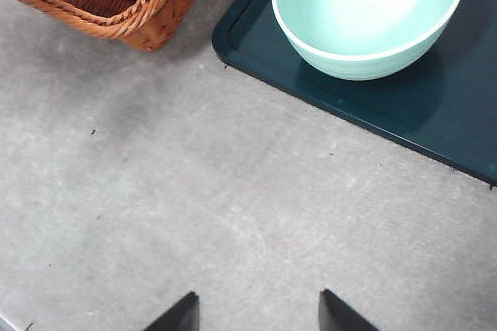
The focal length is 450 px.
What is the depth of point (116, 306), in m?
0.314
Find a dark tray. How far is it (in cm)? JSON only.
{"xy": [481, 106], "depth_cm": 30.0}
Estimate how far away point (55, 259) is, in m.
0.339
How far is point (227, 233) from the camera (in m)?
0.314
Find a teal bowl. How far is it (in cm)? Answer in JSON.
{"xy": [361, 18], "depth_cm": 33.9}
